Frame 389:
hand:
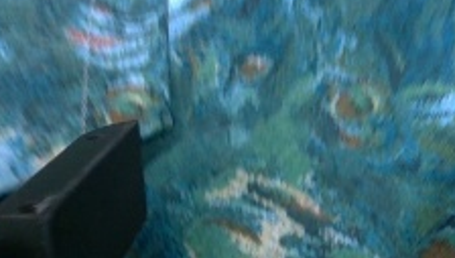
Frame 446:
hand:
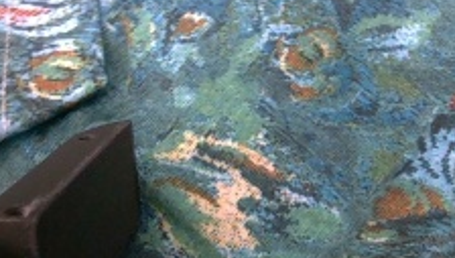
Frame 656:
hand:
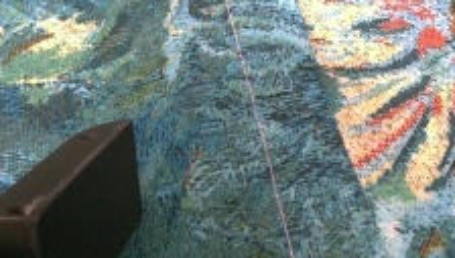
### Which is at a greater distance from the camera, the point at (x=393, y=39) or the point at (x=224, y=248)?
The point at (x=393, y=39)

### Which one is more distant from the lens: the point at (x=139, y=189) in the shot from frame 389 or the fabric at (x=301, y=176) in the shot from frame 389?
The fabric at (x=301, y=176) in the shot from frame 389

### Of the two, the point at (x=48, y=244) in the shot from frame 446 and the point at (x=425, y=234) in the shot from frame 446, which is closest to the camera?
The point at (x=48, y=244) in the shot from frame 446

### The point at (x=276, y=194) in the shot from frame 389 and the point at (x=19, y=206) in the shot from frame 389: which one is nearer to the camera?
The point at (x=19, y=206) in the shot from frame 389

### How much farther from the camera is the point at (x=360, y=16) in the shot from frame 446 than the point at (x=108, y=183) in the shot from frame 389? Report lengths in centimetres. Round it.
6 cm

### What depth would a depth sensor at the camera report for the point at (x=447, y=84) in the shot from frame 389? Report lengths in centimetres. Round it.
13 cm

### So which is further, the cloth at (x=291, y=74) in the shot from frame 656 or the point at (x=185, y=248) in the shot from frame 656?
The cloth at (x=291, y=74) in the shot from frame 656

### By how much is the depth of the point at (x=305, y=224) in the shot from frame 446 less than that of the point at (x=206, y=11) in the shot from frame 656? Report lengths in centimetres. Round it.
4 cm

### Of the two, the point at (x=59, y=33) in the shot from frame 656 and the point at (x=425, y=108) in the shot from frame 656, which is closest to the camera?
The point at (x=425, y=108) in the shot from frame 656

